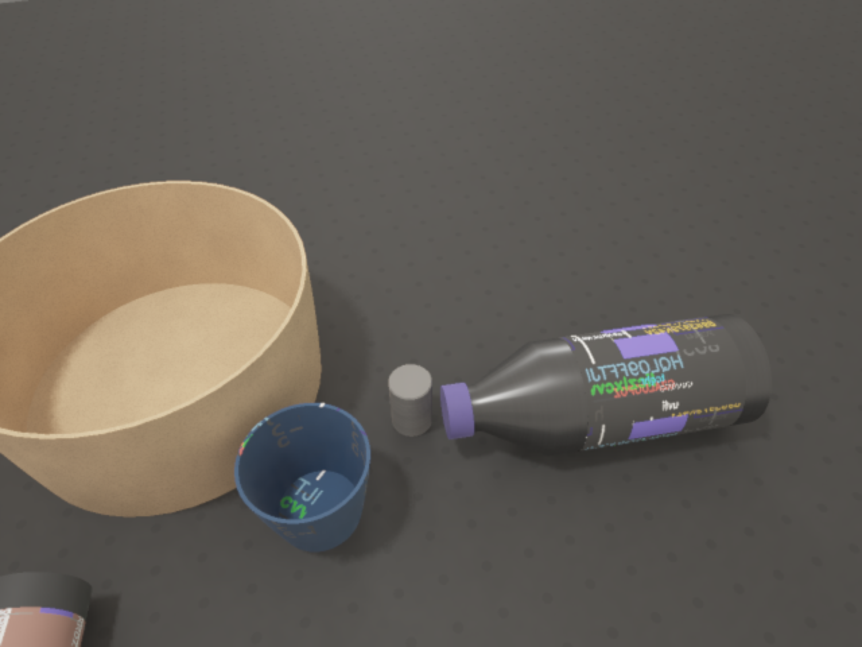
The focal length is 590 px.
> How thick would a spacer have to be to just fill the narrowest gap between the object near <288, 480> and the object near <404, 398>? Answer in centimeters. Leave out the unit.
3.4
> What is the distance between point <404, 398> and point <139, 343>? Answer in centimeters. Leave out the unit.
20.3
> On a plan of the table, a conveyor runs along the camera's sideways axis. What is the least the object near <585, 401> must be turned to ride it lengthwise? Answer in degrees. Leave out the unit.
10
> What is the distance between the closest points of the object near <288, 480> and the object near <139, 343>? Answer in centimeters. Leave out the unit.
0.8
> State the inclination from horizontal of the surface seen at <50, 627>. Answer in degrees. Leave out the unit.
51
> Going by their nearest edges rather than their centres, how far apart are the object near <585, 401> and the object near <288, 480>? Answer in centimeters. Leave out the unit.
4.7
